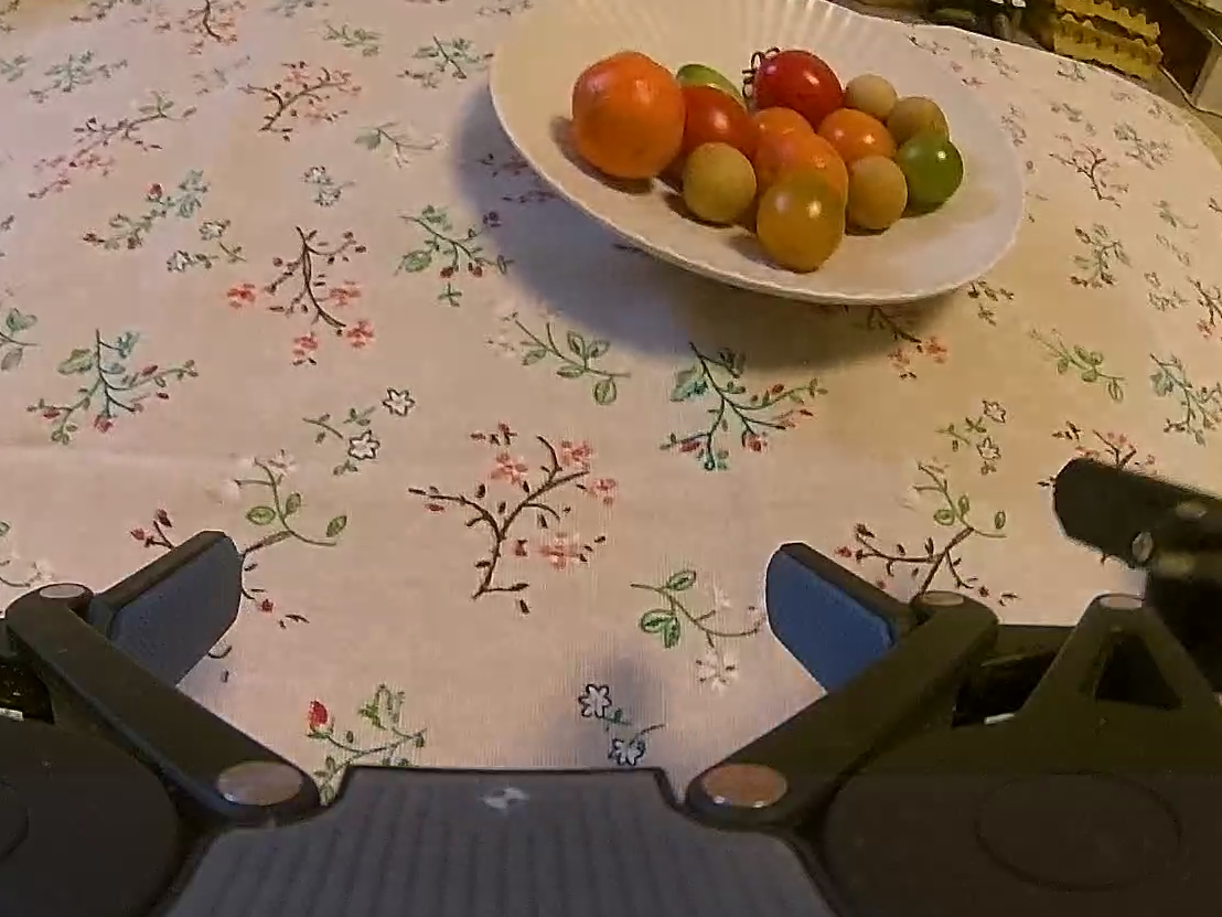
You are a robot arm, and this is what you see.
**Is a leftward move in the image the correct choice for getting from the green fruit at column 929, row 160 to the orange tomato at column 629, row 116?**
yes

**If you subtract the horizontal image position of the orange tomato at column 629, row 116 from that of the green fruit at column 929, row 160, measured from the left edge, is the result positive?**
yes

